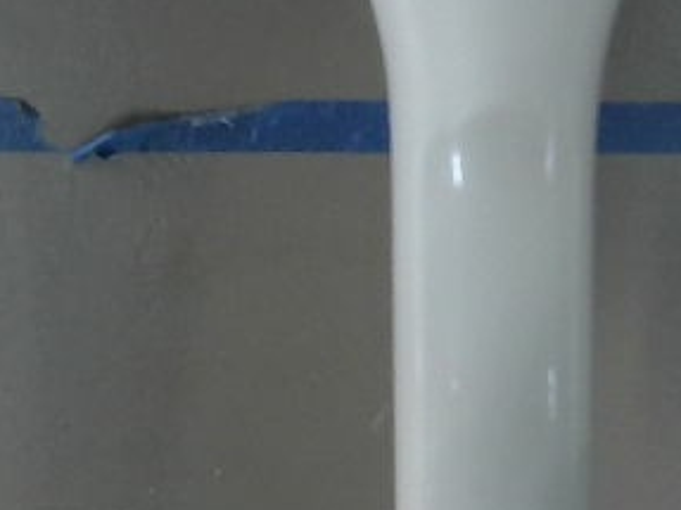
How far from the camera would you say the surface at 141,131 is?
0.189 m, roughly.
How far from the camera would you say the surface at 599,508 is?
0.238 m, roughly.
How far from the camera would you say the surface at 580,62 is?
0.127 m, roughly.
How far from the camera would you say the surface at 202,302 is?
0.207 m, roughly.
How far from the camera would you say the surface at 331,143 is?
0.193 m, roughly.
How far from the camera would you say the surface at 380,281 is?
0.207 m, roughly.
